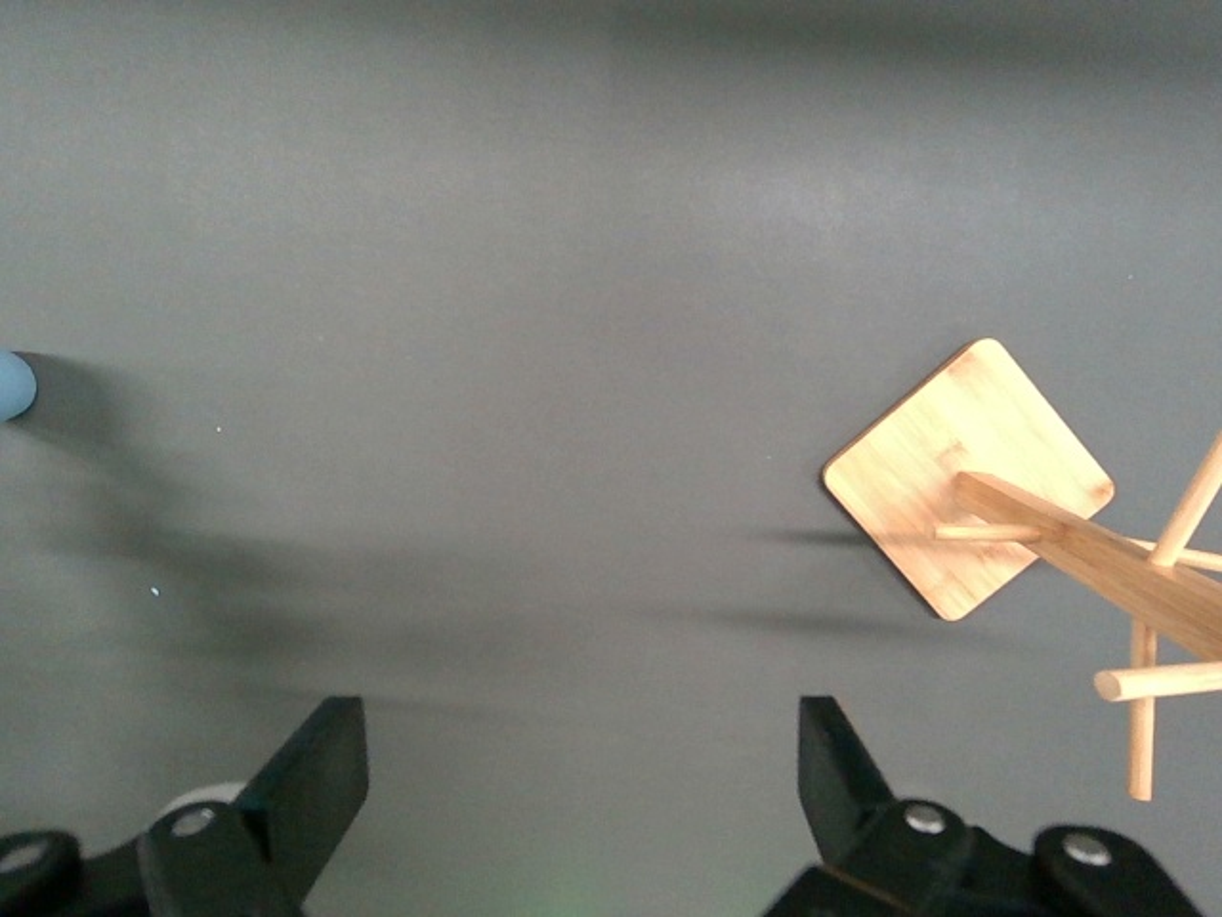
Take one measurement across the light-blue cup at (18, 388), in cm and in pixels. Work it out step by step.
True span ~ 4.6 cm
Edge pixels: (18, 356), (18, 415)
Span in pixels = 415 - 356 = 59 px
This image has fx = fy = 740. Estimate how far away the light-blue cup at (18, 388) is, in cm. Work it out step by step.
Depth = focal length * true span / span in pixels = 740 * 4.6 / 59 = 57.7 cm
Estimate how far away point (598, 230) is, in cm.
53.8
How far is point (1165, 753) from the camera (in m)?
0.585
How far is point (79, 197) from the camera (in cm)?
55.2
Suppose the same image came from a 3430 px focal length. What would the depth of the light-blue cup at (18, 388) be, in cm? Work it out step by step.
Depth = focal length * true span / span in pixels = 3430 * 4.6 / 59 = 267.4 cm
